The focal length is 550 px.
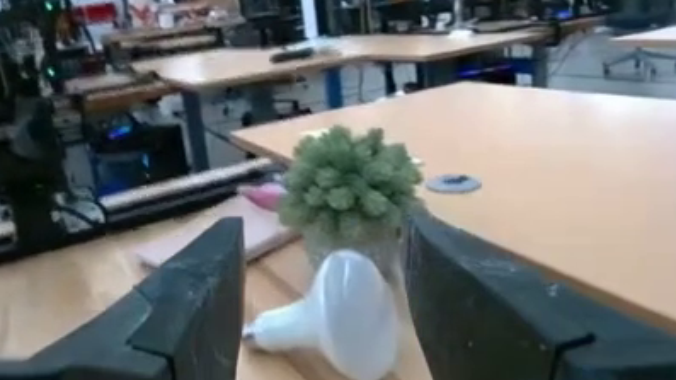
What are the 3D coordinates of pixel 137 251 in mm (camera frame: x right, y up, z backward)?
(-237, -72, -637)

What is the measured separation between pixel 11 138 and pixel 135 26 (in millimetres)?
4151

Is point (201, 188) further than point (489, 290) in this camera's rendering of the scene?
Yes

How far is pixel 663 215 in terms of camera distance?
669mm

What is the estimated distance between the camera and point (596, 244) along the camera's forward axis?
24.09 inches

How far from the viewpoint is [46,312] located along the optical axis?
54.2cm

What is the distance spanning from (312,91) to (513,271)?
3.860 meters

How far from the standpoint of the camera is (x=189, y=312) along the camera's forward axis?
0.223 feet

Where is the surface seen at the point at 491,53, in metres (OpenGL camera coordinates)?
(0.758, 0.687, -2.867)

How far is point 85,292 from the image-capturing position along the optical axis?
0.577 m

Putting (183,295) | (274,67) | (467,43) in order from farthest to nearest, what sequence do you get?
(467,43), (274,67), (183,295)

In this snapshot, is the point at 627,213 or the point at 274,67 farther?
the point at 274,67

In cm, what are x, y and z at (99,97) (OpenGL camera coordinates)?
(-101.6, 39.0, -225.2)

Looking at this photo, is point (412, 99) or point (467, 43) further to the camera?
point (467, 43)

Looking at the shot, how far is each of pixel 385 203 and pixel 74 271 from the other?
379mm

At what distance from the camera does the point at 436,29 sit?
3.637m

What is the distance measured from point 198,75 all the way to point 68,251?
68.94 inches

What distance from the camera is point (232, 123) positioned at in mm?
3732

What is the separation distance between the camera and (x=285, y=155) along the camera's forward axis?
104.6cm

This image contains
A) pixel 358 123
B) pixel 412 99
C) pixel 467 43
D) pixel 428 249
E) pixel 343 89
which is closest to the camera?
pixel 428 249

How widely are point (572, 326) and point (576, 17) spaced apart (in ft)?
11.992

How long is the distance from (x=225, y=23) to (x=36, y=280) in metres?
4.079

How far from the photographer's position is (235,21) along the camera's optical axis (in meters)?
4.408
